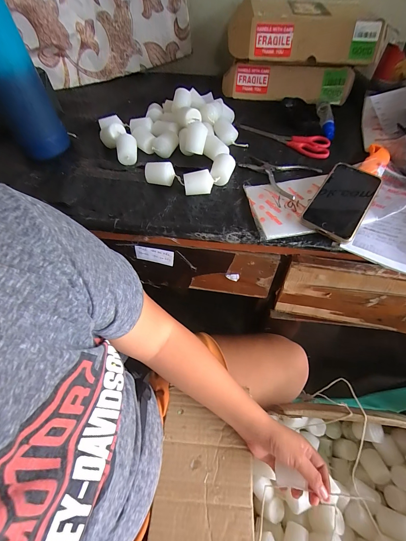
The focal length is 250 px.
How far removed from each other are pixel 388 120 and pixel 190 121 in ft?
1.421

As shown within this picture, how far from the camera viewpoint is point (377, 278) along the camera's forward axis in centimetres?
37.7

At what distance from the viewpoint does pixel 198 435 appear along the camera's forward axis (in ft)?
1.311

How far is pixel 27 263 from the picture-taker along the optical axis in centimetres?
18.7

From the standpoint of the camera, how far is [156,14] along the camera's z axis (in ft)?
2.028

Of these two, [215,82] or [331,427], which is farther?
[215,82]

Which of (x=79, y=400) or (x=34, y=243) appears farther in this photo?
(x=79, y=400)

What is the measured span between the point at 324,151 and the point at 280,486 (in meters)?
0.572

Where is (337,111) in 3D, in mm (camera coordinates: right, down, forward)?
(326, -388, 609)

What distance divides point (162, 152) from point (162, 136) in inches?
1.34

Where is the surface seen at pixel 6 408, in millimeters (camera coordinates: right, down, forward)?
(-133, 94, 169)

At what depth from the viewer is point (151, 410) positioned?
384 millimetres

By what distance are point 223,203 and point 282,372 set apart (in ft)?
1.092

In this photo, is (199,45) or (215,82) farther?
(199,45)

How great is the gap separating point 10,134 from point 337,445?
879 millimetres

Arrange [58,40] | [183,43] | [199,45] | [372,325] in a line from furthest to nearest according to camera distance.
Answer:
1. [199,45]
2. [183,43]
3. [58,40]
4. [372,325]

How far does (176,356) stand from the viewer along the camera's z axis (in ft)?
1.236

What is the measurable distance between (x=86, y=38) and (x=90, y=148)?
378mm

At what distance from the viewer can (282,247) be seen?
38.5 centimetres

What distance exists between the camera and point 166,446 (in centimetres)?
39.1

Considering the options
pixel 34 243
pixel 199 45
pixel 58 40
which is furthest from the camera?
pixel 199 45

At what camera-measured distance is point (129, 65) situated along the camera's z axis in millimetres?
685

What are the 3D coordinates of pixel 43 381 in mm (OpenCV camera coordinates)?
(-123, 86, 193)
